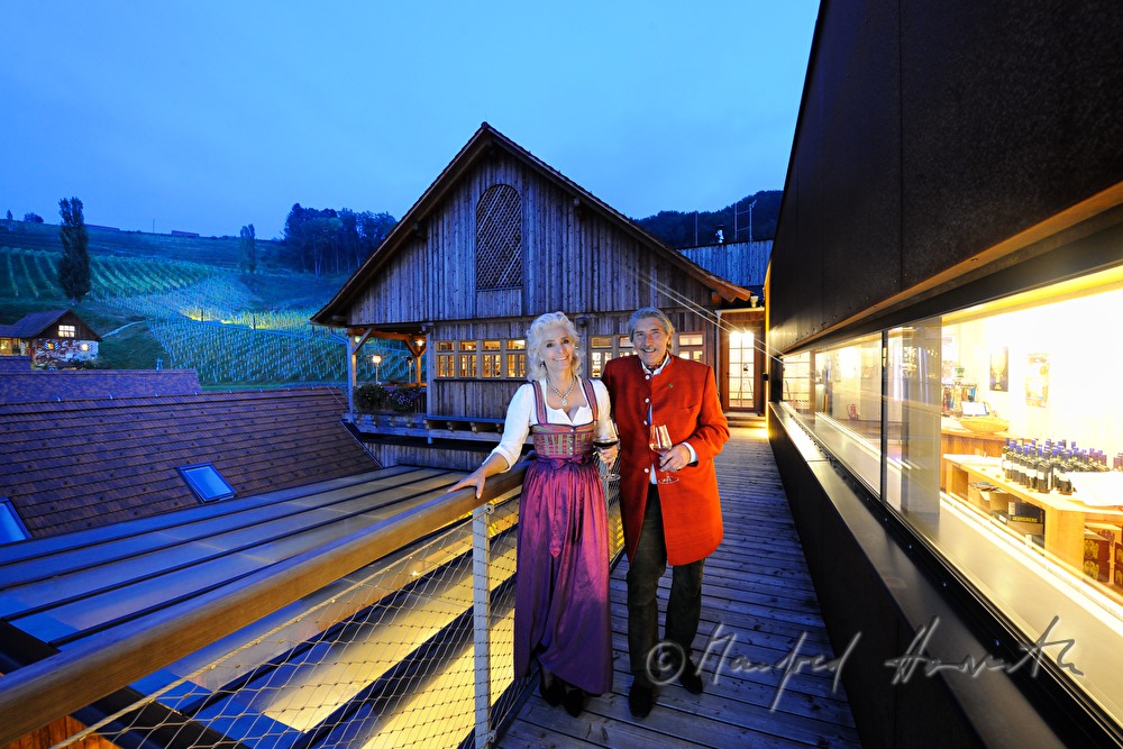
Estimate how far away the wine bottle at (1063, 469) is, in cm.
84.3
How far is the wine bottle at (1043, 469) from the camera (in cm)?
90.8
